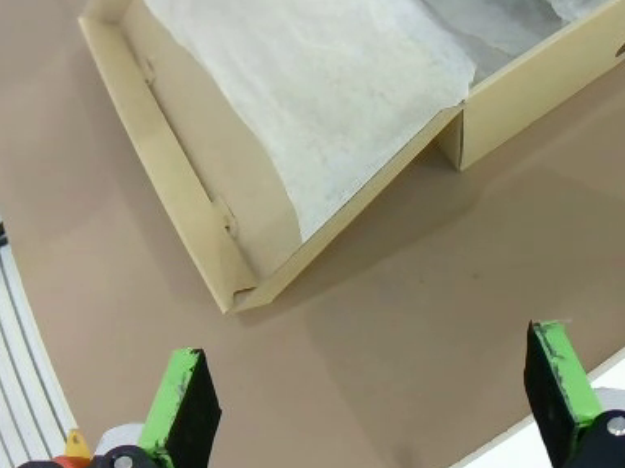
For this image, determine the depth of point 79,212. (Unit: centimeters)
Approx. 50.8 cm

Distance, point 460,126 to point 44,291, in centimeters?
Approx. 38.0 cm

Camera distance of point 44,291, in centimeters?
Approx. 49.4 cm

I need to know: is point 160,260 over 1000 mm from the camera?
No

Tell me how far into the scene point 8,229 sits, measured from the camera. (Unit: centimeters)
Approx. 52.2 cm

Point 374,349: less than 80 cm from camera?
Yes

